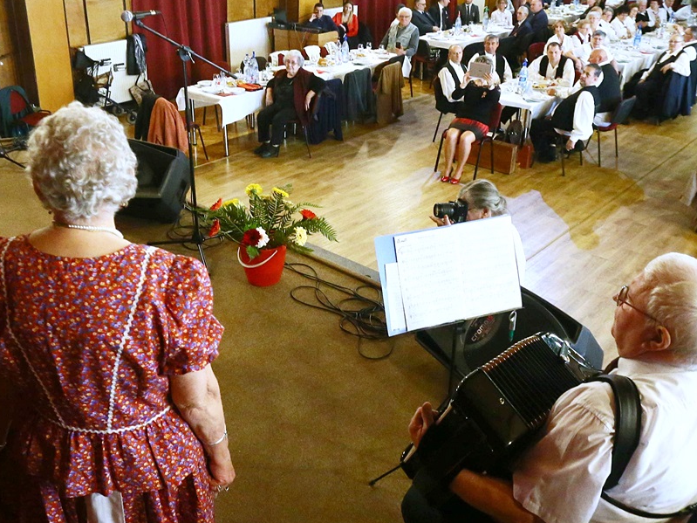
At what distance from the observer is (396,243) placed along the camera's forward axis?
2445 millimetres

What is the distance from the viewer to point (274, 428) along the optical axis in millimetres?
2988

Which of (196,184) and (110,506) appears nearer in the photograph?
(110,506)

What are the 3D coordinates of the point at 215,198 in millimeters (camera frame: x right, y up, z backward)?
(-1242, 578, -6366)

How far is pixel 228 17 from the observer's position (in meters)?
9.93

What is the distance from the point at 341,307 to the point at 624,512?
2493mm

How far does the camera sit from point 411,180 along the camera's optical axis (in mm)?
7146

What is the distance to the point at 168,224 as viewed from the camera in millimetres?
4994

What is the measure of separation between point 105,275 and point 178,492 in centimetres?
61

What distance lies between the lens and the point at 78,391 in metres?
1.40

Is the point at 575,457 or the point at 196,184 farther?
the point at 196,184

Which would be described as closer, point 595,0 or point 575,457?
point 575,457

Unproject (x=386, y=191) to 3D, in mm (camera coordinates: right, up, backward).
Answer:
(348, 670, -6800)

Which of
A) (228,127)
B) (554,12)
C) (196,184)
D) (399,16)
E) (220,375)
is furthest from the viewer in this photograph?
(554,12)

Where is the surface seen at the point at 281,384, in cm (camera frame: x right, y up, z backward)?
(-33, -60, -328)

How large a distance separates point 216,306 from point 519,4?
450 inches

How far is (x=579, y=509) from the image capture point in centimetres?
148

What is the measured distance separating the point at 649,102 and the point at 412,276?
800cm

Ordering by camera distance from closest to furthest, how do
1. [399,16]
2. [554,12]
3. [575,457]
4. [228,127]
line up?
[575,457], [228,127], [399,16], [554,12]

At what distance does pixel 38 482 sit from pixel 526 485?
3.72 feet

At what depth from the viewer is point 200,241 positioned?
4557 mm

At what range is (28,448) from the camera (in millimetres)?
1510

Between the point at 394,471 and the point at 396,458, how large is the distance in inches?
3.5
